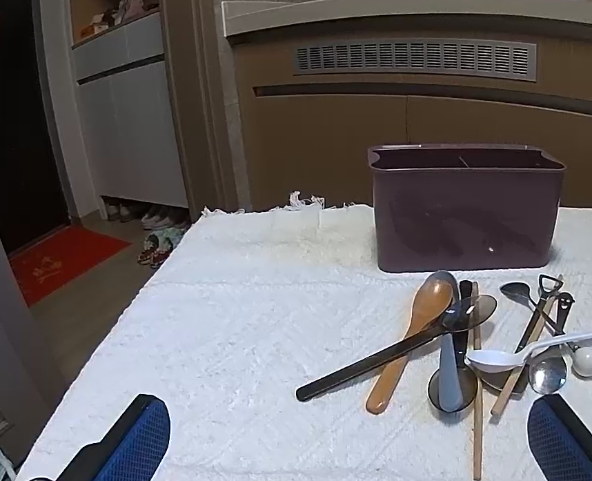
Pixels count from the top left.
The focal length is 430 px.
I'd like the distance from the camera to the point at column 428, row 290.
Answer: 341 millimeters
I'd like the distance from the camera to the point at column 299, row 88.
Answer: 1053 millimeters
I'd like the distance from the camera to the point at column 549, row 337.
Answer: 286 millimeters
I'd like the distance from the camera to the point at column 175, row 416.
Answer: 267 millimeters
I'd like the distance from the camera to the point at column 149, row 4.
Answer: 1783 millimeters
